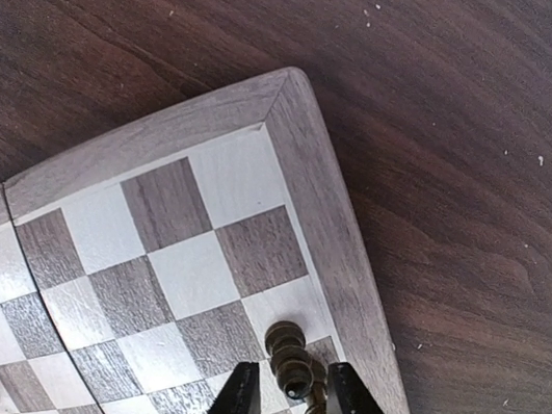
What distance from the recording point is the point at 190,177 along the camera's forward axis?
0.14 metres

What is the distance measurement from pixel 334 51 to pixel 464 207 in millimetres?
107

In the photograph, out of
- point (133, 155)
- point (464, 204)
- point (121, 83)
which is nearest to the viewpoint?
point (133, 155)

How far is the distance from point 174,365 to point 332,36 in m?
0.17

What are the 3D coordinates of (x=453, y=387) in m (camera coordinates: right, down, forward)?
(0.111, 0.116, 0.185)

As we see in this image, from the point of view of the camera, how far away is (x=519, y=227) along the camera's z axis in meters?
0.18

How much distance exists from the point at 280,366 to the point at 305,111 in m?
0.10

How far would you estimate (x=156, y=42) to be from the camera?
0.15 m

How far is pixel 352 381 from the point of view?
8.0 cm

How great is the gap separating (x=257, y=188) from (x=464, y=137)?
0.385ft

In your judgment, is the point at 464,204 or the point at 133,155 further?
the point at 464,204

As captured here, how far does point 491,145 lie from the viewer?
17.2cm

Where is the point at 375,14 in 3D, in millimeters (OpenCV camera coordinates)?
(51, -100, 159)

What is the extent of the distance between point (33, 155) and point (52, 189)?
0.04 metres

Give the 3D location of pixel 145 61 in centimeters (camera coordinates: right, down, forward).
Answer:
(-6.3, -6.9, 15.2)

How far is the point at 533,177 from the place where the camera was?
0.18m

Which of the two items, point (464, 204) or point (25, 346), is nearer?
point (25, 346)

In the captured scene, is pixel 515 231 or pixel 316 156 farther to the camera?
pixel 515 231

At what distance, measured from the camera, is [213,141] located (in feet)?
0.44

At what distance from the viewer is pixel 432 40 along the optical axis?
0.535 ft

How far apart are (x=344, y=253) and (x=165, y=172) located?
79 millimetres

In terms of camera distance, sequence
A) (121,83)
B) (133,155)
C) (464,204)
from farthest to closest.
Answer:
(464,204)
(121,83)
(133,155)

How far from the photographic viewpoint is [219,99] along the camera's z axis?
13.3 centimetres
